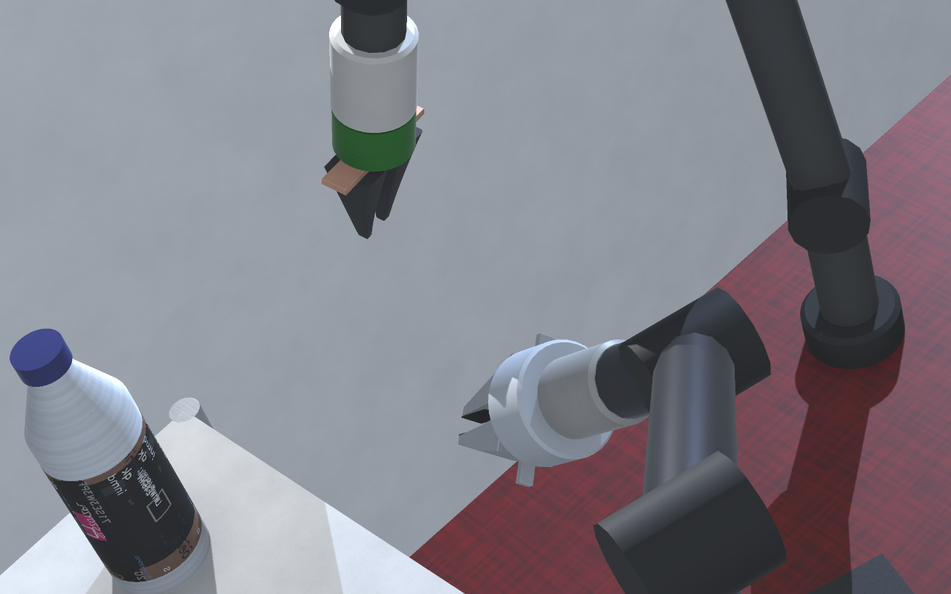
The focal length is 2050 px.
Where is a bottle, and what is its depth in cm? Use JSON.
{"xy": [108, 468], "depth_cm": 110.8}
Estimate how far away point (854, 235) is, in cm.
148.3
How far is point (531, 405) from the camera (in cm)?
131.4
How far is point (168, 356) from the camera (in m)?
1.678
